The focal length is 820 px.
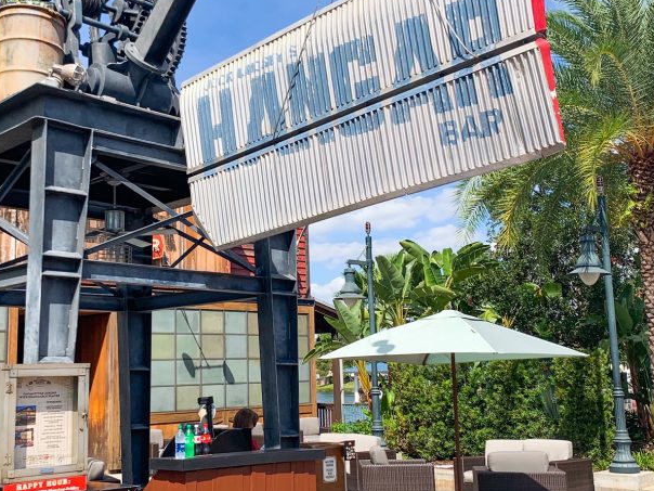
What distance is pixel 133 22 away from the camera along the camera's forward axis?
32.8ft

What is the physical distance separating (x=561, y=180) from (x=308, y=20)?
11650mm

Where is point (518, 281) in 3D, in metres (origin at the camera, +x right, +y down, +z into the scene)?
(5.75, 1.08, 24.93)

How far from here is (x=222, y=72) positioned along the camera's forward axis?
807 cm

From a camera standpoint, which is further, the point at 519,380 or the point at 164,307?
the point at 519,380

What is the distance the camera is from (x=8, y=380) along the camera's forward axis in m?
6.51

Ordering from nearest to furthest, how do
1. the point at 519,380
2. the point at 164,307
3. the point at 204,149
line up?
the point at 204,149 < the point at 164,307 < the point at 519,380

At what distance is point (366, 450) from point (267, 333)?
7266mm

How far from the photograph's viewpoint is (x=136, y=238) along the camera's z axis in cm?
1083

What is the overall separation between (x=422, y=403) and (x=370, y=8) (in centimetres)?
1280

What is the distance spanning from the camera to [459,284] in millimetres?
24479

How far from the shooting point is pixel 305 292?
2427cm

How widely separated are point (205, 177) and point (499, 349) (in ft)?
12.3

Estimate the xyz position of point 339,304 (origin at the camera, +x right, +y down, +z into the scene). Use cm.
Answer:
(36, 174, 2443)

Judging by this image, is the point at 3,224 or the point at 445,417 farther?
the point at 445,417

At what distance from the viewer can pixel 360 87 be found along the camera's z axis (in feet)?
22.3

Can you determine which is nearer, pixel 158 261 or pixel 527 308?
pixel 158 261

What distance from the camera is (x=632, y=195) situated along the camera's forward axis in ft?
53.5

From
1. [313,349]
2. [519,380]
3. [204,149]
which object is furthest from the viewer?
[313,349]

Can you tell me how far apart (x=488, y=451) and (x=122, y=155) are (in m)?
8.06

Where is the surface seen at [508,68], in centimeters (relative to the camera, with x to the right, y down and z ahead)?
(126, -123, 577)

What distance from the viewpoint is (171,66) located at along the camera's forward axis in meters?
9.36

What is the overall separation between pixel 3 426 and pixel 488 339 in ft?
17.0
